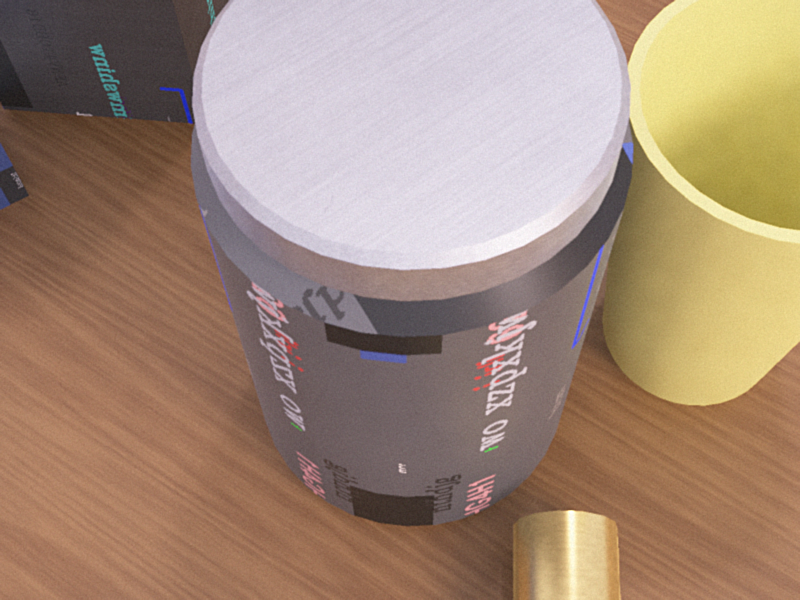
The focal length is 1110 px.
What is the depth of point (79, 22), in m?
0.331
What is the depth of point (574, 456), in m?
0.314
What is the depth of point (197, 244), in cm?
34.9
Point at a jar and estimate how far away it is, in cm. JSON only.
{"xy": [412, 231], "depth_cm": 18.5}
